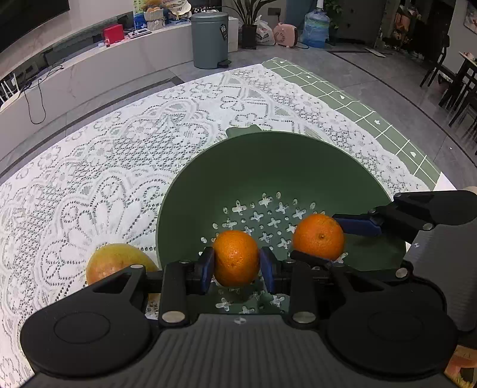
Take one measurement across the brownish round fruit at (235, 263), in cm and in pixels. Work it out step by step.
Actual span ≈ 3.9 cm
Edge pixels: (235, 230), (236, 286)
Span in pixels = √((236 - 235)² + (286 - 230)²) = 56 px
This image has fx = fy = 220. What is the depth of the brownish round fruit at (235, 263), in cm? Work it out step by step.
Depth = focal length × actual span / span in pixels = 220 × 3.9 / 56 = 15.3 cm
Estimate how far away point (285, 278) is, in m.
0.10
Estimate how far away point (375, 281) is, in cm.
7.5
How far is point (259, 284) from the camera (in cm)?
20.4
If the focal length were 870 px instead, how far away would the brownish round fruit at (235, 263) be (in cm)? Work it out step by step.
Depth = focal length × actual span / span in pixels = 870 × 3.9 / 56 = 60.6 cm
